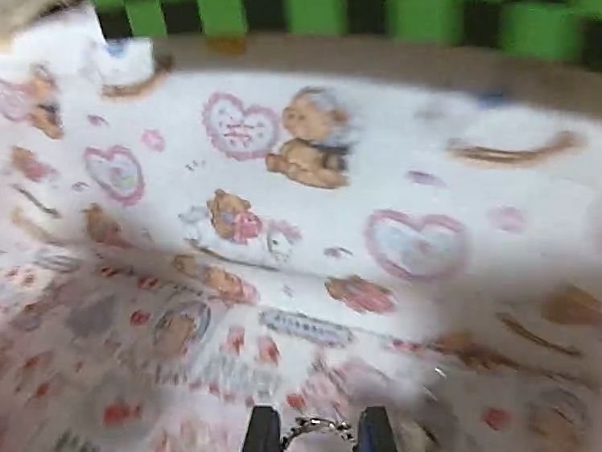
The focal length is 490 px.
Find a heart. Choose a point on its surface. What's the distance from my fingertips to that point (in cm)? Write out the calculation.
Where the fingertips would meet: pixel (322, 430), depth ≈ 12.9 cm
Heart: pixel (413, 250), depth ≈ 16.7 cm
Forward = object depth - fingertip depth = 16.7 - 12.9 = 3.8 cm
Right of the fingertips ≈ 3.1 cm
Down from the fingertips ≈ -5.2 cm
Straight-line distance = √(forward² + right² + down²) = √(3.8² + 3.1² + (-5.2)²) = 7.1 cm
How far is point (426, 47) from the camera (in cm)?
11.8
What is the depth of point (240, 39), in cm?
13.6
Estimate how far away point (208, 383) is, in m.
0.203
